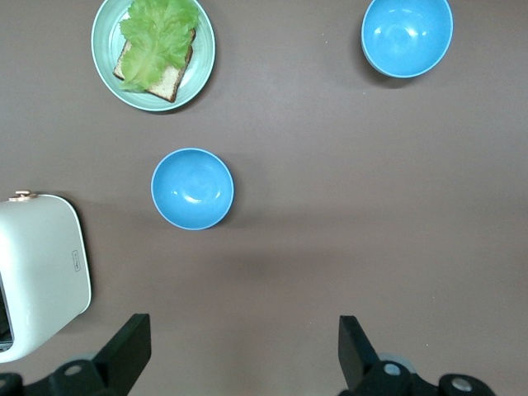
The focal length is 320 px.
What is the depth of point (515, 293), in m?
0.59
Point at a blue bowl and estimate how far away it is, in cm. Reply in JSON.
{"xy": [406, 33], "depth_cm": 51.2}
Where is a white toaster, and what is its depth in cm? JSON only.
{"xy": [44, 276], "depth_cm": 48.0}
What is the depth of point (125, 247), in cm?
59.4
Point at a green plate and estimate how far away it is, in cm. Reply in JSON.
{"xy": [107, 37], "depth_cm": 51.7}
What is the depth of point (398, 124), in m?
0.55
